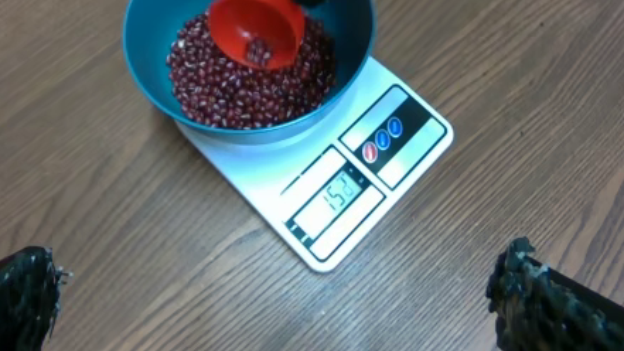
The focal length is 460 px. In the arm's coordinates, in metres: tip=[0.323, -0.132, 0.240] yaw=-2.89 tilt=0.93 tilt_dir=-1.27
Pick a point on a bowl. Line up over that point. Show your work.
Bowl: at (145, 26)
Spot straight below the gripper: (302, 323)
Offset right in the image ≈ -0.106 m
Offset up in the image ≈ 0.188 m
Image right, in the arm's axes = (cos(yaw), sin(yaw)) = (cos(-2.89), sin(-2.89)) = (-0.969, -0.249)
Image up, in the arm's axes = (-sin(yaw), cos(yaw)) = (0.249, -0.969)
Move = offset right × image right + offset up × image up = -0.106 × (-0.969, -0.249) + 0.188 × (0.249, -0.969) = (0.150, -0.156) m
New position = tip + move = (0.323, -0.132) + (0.150, -0.156) = (0.473, -0.288) m
Distance to move = √(0.150² + (-0.156)²) = 0.216 m
Lined up already (within 0.02 m)? 0.216 ≥ 0.02, so no
